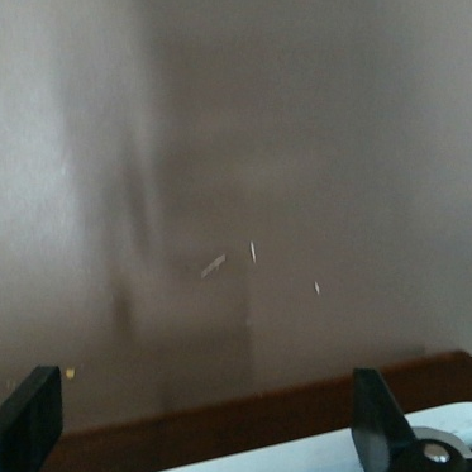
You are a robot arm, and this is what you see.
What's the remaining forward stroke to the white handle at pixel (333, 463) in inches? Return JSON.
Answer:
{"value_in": 0.5}
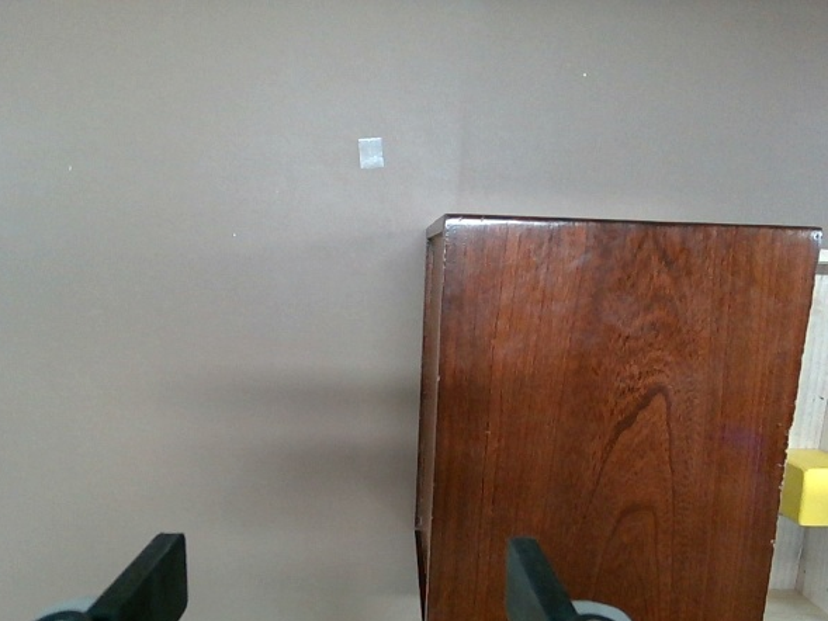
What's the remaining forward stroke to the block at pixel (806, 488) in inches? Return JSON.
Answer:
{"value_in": 10.5}
